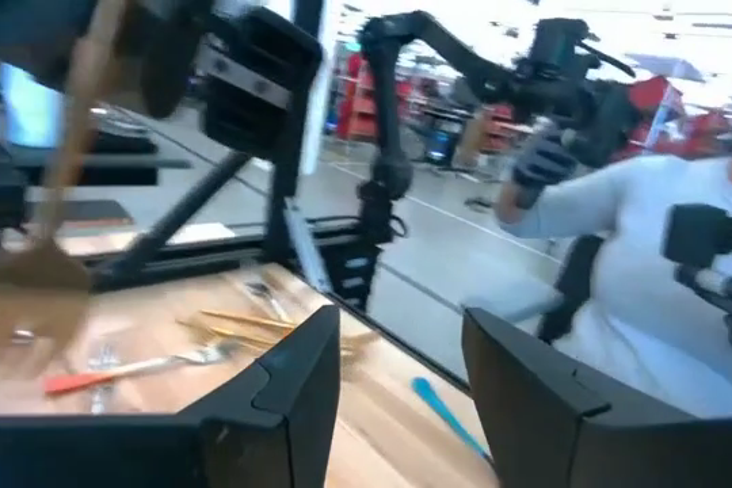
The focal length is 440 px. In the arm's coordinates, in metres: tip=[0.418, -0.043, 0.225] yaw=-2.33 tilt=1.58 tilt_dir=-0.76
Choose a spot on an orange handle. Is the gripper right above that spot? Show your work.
Orange handle: at (63, 384)
Where the gripper would land: below the picture
Offset right in the picture ≈ -0.239 m
Offset up in the picture ≈ 0.217 m
Picture right, in the arm's axes = (cos(yaw), sin(yaw)) = (cos(-2.33), sin(-2.33)) = (-0.688, -0.725)
Picture up, in the arm's axes = (-sin(yaw), cos(yaw)) = (0.725, -0.688)
Move = offset right × picture right + offset up × picture up = -0.239 × (-0.688, -0.725) + 0.217 × (0.725, -0.688) = (0.322, 0.024) m
New position = tip + move = (0.418, -0.043) + (0.322, 0.024) = (0.740, -0.019) m
Length of the move = √(0.322² + 0.024²) = 0.323 m
Lined up (within 0.02 m)? 0.323 ≥ 0.02, so no
